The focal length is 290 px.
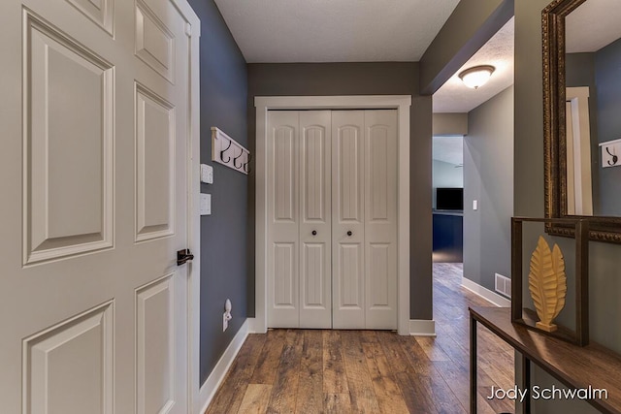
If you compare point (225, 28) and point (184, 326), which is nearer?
point (184, 326)

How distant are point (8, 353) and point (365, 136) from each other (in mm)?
2521

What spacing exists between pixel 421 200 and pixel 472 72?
128 centimetres

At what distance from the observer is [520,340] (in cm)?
94

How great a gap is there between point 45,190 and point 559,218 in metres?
1.58

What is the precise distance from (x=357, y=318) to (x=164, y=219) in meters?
2.01

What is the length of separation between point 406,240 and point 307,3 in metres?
1.95

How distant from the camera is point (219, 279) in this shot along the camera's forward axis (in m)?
1.91

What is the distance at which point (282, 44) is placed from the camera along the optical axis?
2.29 metres

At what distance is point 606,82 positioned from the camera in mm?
898

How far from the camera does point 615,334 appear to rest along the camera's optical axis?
0.88 m

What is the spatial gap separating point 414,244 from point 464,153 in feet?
7.23

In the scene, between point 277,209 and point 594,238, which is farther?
point 277,209

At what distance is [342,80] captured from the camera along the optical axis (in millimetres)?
2590

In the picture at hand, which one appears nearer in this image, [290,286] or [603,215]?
[603,215]

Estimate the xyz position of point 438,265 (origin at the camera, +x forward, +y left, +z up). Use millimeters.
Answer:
(5793, -2561, -1168)

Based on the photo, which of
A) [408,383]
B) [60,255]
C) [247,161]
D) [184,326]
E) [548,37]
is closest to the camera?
[60,255]

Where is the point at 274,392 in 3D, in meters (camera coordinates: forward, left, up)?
(1.74, 0.22, -1.12)

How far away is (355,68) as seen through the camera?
8.47 ft

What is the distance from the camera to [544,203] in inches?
44.4

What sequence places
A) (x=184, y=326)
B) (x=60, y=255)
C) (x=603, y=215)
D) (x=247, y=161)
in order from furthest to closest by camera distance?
(x=247, y=161) → (x=184, y=326) → (x=603, y=215) → (x=60, y=255)

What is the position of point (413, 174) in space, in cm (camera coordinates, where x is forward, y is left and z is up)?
(255, -91, 29)

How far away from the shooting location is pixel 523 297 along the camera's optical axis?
1.28 m
